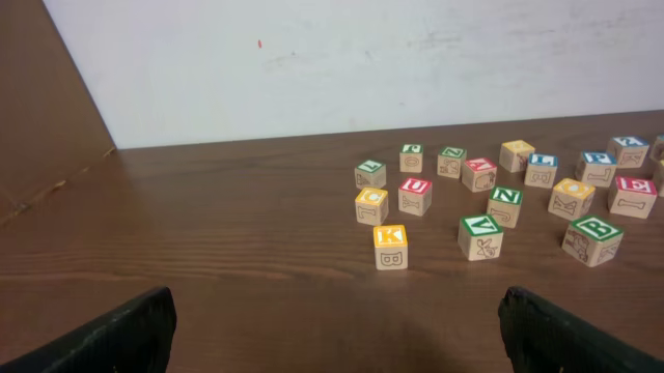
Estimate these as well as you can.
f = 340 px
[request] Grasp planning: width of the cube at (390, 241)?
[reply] About 0.030 m across.
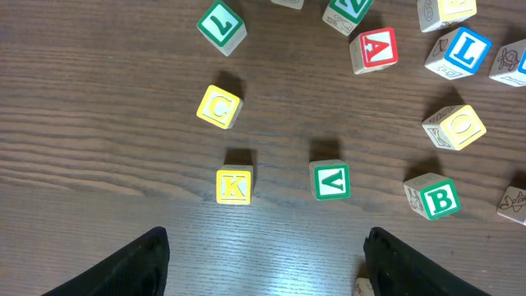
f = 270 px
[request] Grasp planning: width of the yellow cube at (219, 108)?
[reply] About 0.033 m across.
